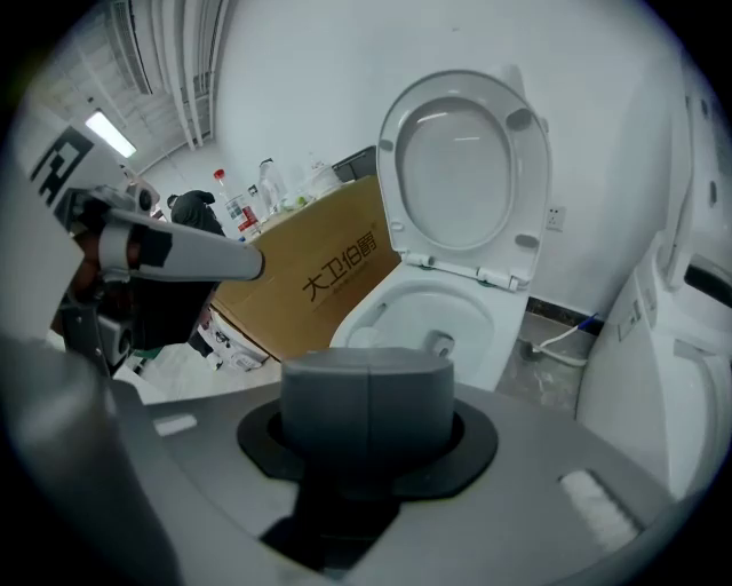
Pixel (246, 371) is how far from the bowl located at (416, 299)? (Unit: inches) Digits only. 44.9
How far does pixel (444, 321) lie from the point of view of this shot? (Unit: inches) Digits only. 18.7
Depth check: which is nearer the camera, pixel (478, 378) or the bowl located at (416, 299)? pixel (478, 378)
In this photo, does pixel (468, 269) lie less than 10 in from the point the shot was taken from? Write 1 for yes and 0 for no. 0
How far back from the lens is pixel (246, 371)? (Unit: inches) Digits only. 36.1
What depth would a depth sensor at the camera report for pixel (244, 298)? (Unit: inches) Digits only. 16.1
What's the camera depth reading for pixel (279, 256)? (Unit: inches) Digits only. 17.6
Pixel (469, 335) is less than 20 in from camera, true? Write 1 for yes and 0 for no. 1
